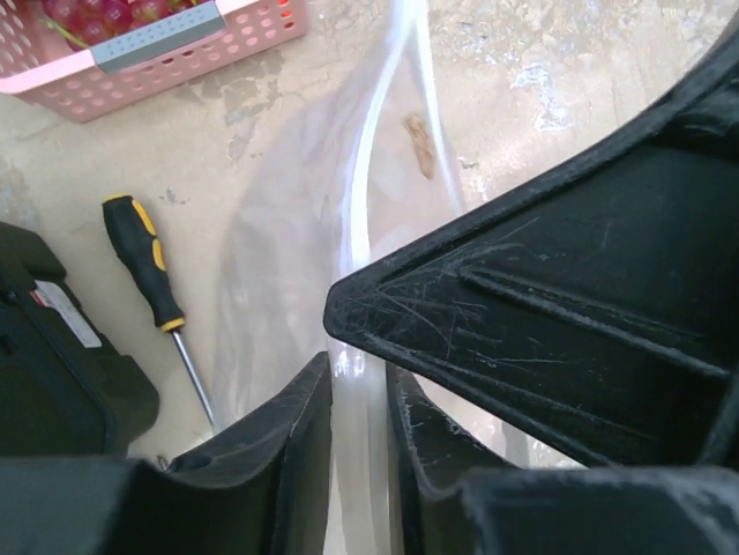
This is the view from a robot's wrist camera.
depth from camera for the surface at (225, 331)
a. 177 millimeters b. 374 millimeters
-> b.
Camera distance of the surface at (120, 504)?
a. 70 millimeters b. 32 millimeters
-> b.
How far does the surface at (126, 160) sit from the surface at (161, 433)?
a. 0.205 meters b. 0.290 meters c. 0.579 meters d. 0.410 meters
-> a.
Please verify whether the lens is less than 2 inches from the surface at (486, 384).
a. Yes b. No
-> b.
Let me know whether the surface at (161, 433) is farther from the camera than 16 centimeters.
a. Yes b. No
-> a.
